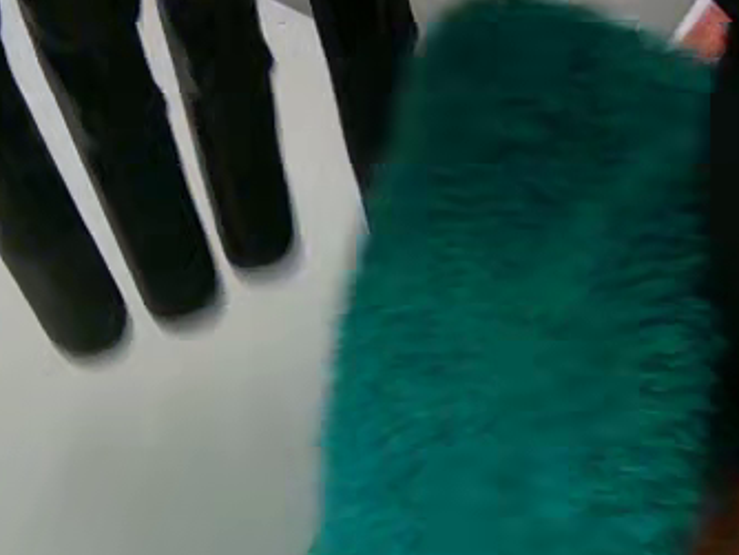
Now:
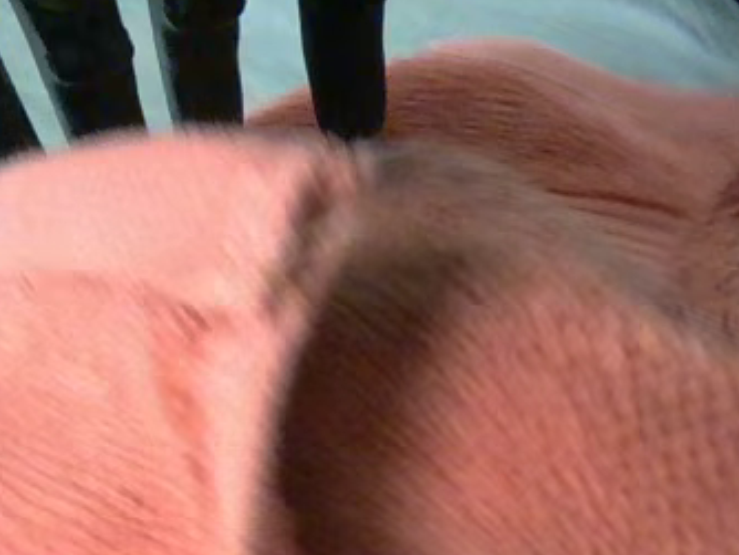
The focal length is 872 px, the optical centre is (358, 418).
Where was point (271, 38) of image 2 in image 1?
out of view
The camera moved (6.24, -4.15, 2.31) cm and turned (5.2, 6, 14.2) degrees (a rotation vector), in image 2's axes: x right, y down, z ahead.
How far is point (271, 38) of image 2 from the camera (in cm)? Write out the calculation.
In image 1: out of view, so can't triangulate
Estimated depth ≈ 55.8 cm
